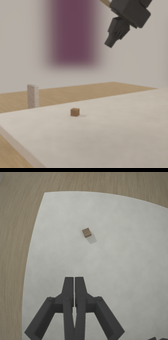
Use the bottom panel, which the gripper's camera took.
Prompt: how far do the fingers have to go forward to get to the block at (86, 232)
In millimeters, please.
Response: 230 mm.

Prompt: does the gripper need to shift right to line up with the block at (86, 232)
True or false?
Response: True.

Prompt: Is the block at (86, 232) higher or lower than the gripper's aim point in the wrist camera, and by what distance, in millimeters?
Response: 3 mm up.

